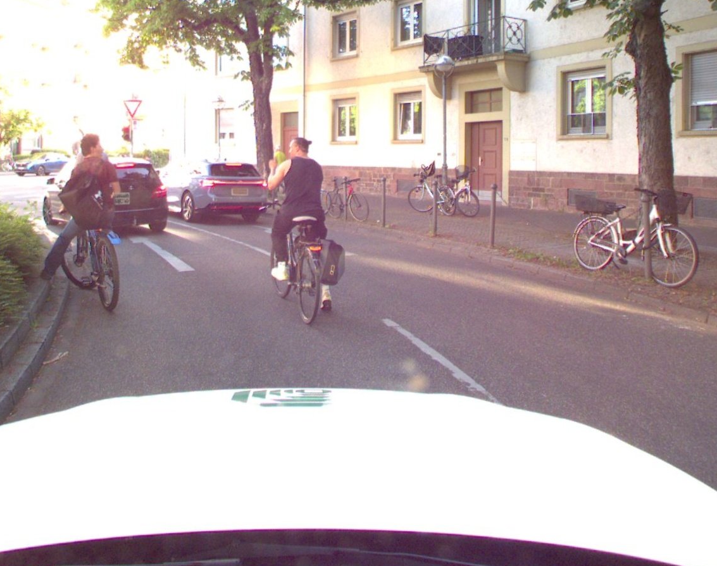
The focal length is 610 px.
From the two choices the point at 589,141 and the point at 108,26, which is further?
the point at 108,26

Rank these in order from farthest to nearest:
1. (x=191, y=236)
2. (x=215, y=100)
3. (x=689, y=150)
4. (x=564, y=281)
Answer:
(x=215, y=100) > (x=689, y=150) > (x=191, y=236) > (x=564, y=281)

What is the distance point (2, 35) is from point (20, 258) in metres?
52.9

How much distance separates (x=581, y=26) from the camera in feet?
47.3

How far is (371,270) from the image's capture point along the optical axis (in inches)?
334

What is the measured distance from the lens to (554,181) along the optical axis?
1571 centimetres

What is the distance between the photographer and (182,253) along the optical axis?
31.3 feet

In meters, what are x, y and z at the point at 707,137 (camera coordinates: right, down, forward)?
(6.57, -2.84, 12.49)

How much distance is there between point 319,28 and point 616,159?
12205 millimetres

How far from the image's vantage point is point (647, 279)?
7851 mm

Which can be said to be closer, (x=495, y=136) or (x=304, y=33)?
(x=495, y=136)

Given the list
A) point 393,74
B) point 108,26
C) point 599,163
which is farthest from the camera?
point 393,74

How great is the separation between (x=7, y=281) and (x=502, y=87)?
14448 mm

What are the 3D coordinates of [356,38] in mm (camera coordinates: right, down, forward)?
(-91, -8403, 20538)

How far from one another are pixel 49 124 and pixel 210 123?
27637 mm

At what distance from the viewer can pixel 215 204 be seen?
1338 centimetres

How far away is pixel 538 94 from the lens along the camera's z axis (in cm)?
1577

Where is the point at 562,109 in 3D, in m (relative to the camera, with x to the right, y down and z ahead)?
(4.90, -4.21, 15.28)

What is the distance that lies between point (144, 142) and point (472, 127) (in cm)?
5315

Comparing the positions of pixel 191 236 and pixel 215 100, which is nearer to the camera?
pixel 191 236

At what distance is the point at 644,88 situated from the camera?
9.30 m

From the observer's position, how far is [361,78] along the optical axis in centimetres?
2074

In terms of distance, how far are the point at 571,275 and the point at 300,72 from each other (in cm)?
1712
